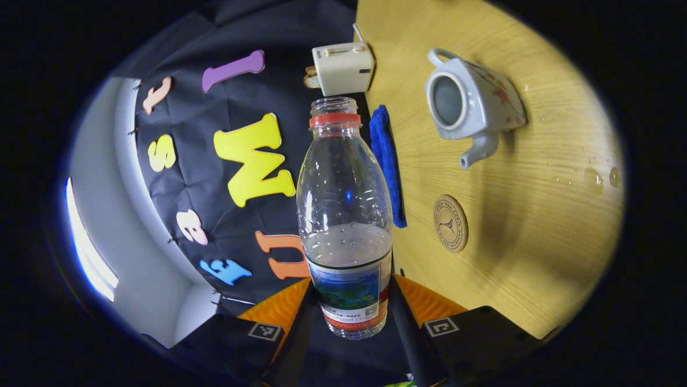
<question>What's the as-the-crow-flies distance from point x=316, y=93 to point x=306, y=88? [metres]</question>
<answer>0.043</answer>
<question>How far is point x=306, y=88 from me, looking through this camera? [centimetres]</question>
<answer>53.8</answer>
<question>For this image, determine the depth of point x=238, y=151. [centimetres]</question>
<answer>59.7</answer>
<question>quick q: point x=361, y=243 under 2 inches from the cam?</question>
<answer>No</answer>
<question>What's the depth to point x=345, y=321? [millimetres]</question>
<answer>100</answer>
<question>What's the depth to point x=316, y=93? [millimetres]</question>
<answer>543</answer>
